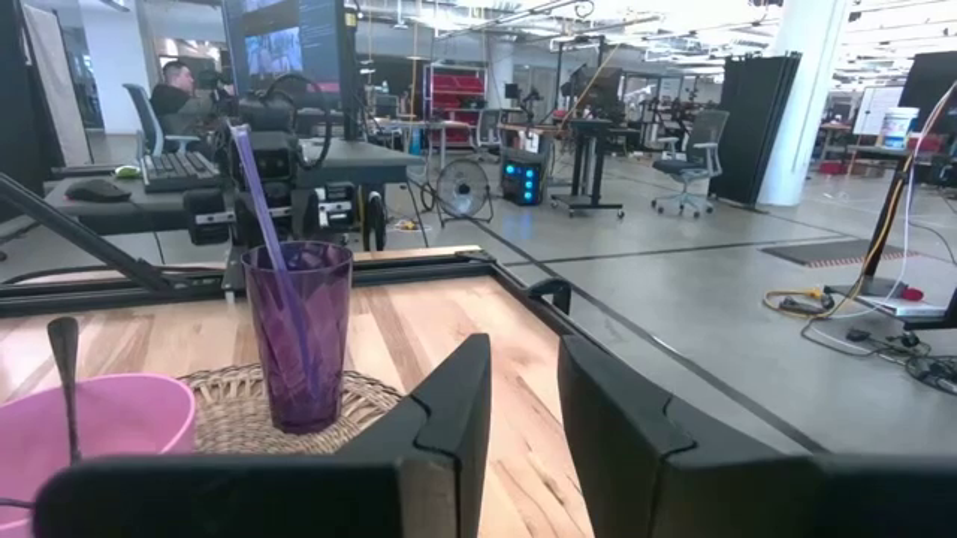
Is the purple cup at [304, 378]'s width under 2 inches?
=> nope
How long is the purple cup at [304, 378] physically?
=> 6.5 inches.
